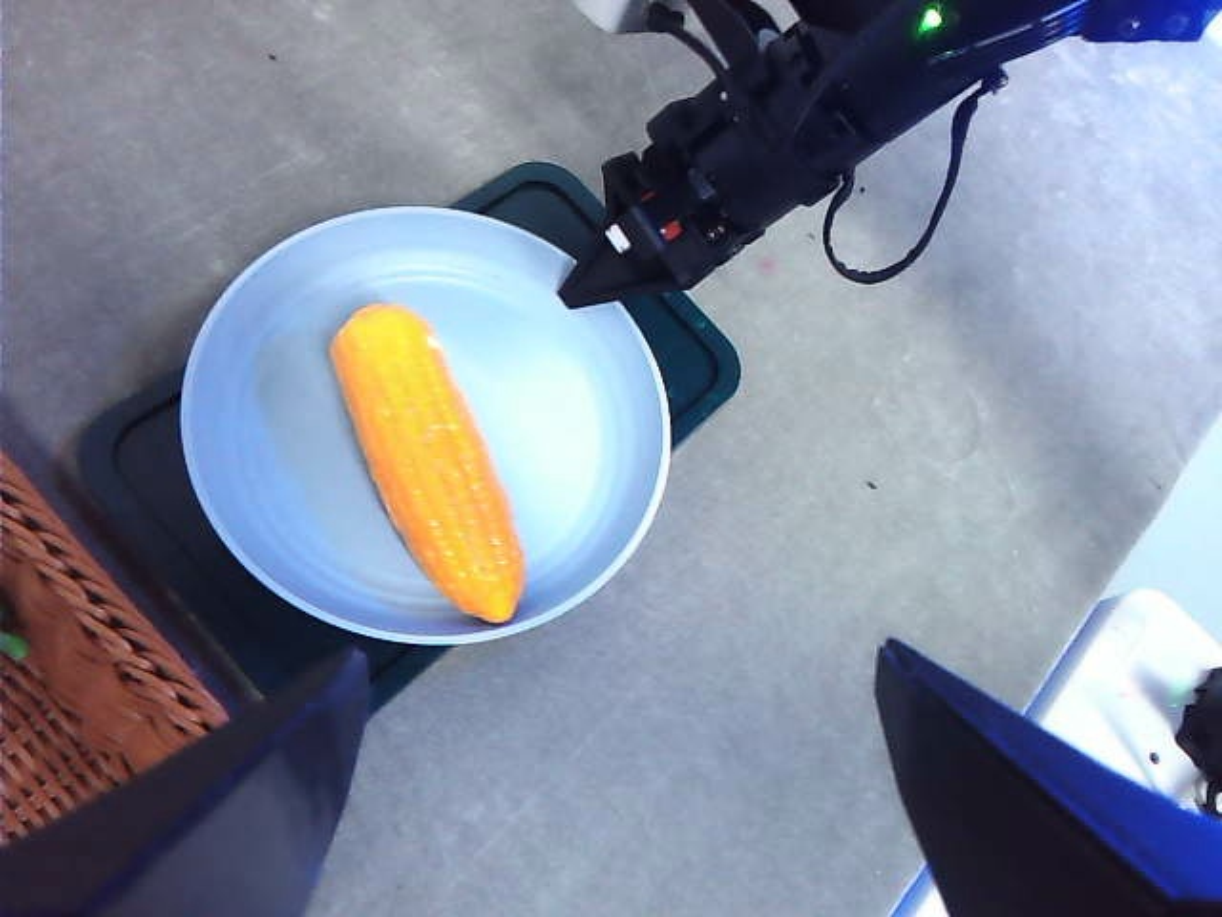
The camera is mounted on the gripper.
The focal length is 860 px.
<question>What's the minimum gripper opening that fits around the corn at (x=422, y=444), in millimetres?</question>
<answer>46 mm</answer>
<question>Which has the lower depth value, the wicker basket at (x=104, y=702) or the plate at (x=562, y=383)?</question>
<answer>the wicker basket</answer>
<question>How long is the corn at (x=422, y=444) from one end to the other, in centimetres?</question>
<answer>14.9 cm</answer>
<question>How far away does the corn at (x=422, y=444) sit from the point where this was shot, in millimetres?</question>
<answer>356 mm</answer>
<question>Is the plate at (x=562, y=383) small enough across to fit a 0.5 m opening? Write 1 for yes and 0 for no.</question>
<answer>1</answer>
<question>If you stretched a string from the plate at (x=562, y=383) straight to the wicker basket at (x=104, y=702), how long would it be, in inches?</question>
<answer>8.9 in</answer>
